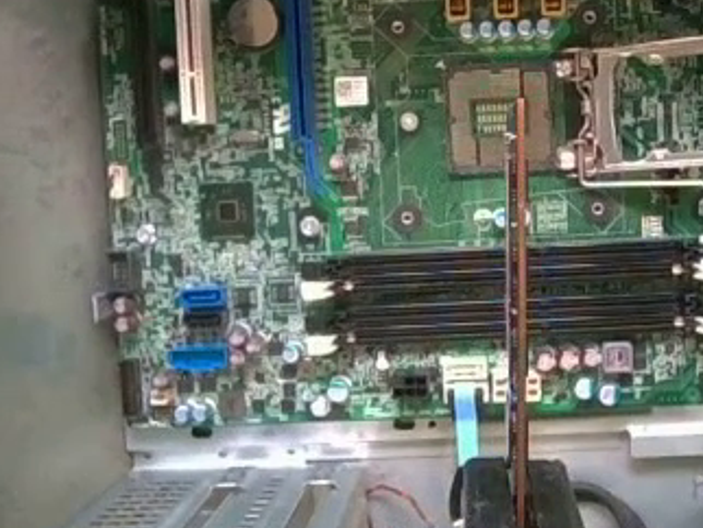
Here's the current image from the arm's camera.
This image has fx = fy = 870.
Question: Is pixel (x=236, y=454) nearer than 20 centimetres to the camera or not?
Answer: No

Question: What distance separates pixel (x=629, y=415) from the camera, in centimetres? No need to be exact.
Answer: About 35 centimetres

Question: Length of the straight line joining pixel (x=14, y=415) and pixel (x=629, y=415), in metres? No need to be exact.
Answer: About 0.23 metres

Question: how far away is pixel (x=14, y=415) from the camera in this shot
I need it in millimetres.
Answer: About 296 millimetres

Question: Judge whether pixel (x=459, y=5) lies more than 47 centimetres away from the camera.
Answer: No

